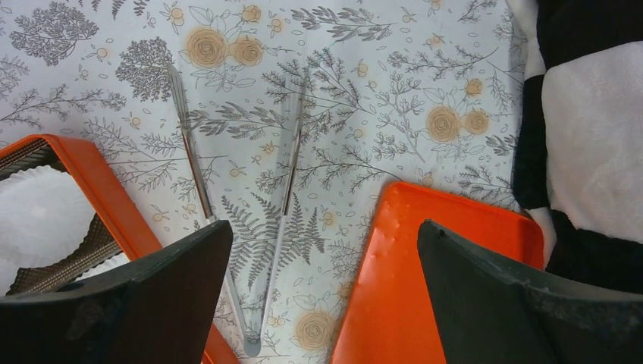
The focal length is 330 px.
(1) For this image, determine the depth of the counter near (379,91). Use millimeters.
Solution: 352
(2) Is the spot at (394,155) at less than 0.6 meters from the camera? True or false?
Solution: true
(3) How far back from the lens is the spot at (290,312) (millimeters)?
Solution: 348
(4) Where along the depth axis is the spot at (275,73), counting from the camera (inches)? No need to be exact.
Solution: 13
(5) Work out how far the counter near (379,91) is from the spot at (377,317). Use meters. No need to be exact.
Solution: 0.25
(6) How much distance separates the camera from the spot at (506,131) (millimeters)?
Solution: 373
